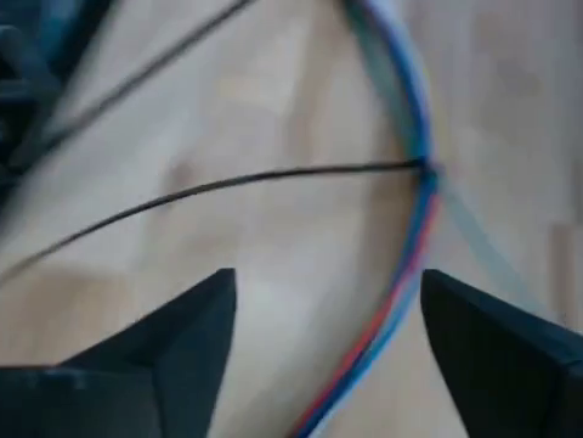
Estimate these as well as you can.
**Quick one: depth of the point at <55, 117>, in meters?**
The z-distance from the camera to the point at <55, 117> is 0.169 meters.

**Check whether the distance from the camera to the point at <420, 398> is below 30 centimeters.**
yes

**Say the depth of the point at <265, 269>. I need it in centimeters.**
The z-distance from the camera to the point at <265, 269> is 15.6 centimeters.

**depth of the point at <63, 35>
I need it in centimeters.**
From the lens, the point at <63, 35> is about 18.5 centimeters away.

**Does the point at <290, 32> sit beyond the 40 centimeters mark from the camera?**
no

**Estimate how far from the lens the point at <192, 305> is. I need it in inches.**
The point at <192, 305> has a depth from the camera of 3.1 inches.

